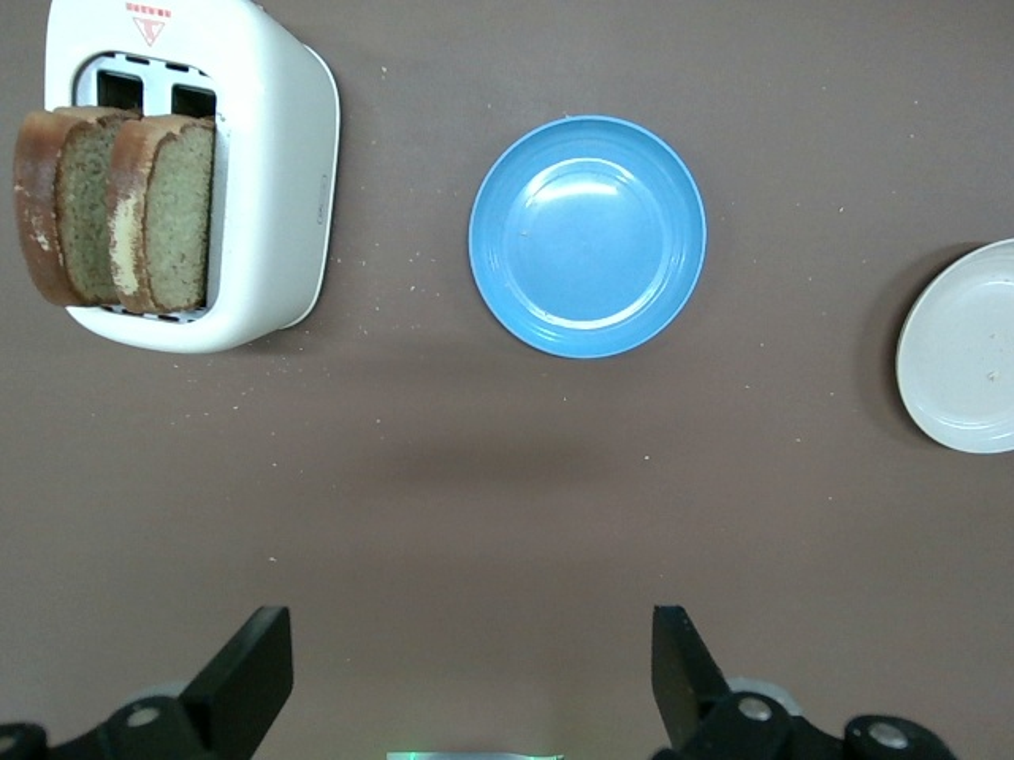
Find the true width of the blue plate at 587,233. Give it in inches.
7.8 in
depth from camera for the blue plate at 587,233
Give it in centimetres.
52.7 cm
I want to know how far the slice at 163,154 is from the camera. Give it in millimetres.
307 mm
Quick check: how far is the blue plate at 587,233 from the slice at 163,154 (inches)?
12.8 in
